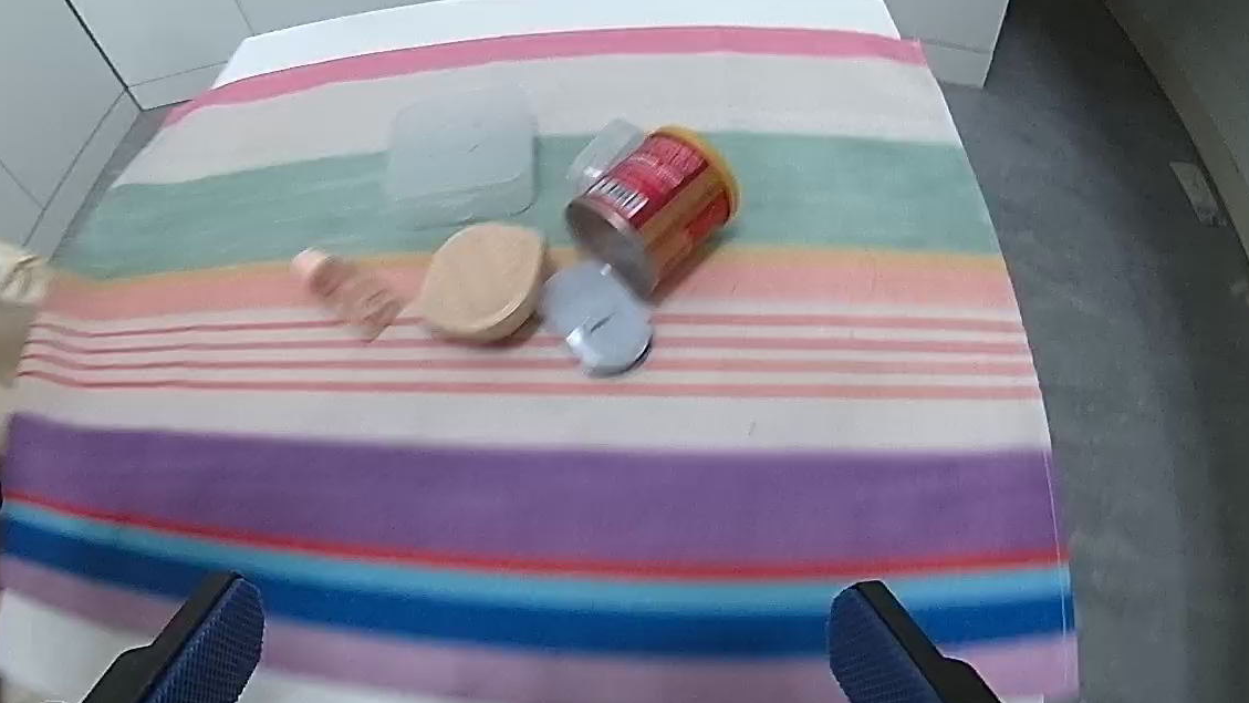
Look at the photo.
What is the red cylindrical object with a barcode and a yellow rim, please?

A can or canister lying on its side.

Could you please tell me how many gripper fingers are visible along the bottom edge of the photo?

There are two gripper fingers visible.

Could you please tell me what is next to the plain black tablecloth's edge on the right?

Grey floor, though the cloth is actually multicoloured and striped.

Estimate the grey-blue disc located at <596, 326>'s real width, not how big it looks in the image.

~3.9cm.

